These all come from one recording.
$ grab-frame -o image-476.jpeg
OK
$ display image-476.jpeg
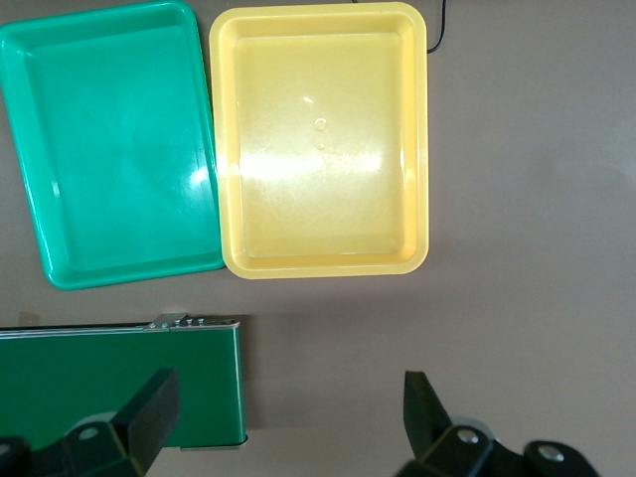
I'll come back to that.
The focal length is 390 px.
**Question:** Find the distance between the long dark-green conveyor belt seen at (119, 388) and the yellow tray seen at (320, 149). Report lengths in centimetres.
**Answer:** 39

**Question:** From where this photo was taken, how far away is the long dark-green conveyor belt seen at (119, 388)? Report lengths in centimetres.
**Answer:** 47

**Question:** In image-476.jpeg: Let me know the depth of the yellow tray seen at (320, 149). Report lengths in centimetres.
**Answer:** 51

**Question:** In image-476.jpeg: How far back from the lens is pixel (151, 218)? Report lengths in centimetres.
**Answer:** 52

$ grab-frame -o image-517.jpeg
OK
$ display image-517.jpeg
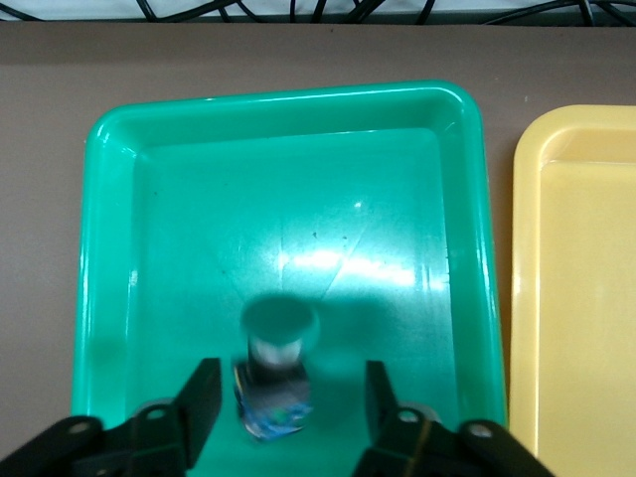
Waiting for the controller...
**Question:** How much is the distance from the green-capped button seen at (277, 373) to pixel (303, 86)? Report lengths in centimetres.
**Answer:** 19

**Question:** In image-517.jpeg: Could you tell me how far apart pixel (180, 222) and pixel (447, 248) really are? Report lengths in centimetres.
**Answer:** 18

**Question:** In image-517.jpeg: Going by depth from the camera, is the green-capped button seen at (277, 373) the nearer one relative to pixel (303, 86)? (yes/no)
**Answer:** Yes.

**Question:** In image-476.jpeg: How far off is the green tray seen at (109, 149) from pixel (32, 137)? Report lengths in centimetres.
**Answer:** 10

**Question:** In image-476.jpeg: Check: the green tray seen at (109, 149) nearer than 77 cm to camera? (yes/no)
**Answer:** Yes.

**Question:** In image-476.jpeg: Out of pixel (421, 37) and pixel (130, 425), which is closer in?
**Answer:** pixel (130, 425)

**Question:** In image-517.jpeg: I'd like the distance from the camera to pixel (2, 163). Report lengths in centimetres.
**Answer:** 28

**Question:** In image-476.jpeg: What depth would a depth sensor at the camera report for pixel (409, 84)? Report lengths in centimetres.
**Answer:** 49

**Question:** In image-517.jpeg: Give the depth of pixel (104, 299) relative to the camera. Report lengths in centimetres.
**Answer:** 24

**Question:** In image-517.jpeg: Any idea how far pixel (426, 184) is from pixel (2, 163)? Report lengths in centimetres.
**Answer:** 31

